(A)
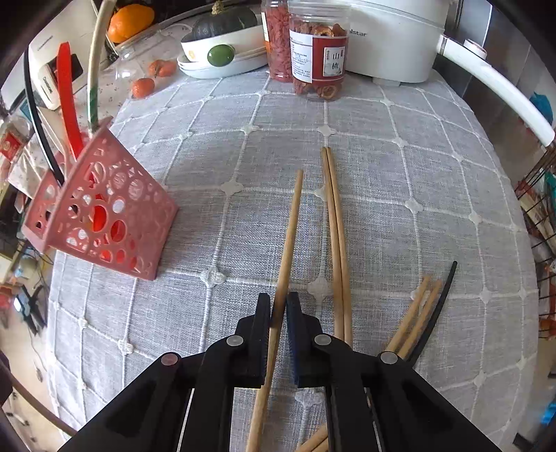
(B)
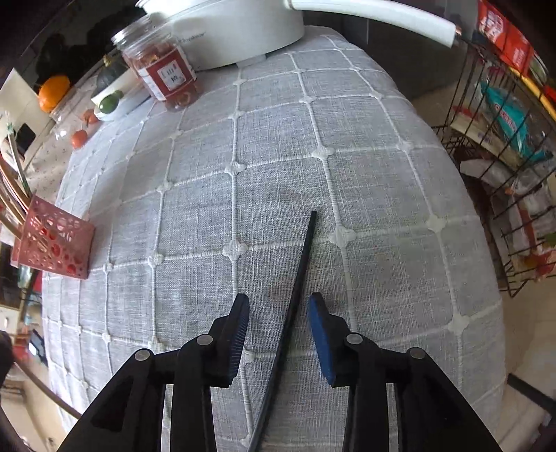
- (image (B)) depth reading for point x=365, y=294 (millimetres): 119
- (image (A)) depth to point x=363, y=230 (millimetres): 140
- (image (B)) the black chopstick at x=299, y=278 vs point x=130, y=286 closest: black chopstick at x=299, y=278
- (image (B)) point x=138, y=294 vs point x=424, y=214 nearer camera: point x=424, y=214
